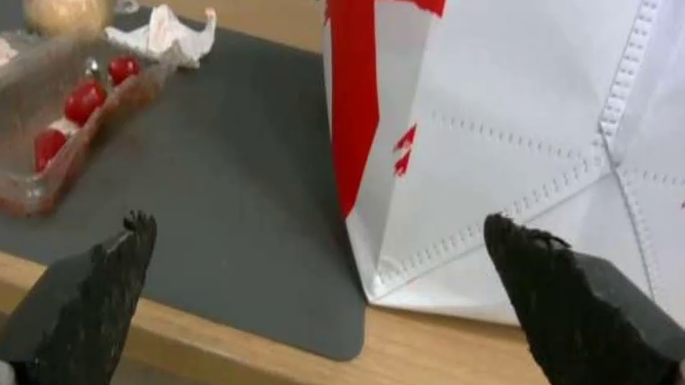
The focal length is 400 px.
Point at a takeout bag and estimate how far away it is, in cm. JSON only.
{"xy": [504, 67], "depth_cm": 19.3}
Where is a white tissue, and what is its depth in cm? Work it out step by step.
Position in the image: (165, 32)
Edges: (106, 30), (214, 39)
Apparent size = sqrt((214 - 106)^2 + (39 - 30)^2) = 108 px
Actual size: about 11.7 cm
Depth = focal length * actual size / apparent size = 400 * 11.7 / 108 = 43.3 cm
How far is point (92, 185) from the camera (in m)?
0.287
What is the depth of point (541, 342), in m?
0.100
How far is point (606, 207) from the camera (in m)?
0.211
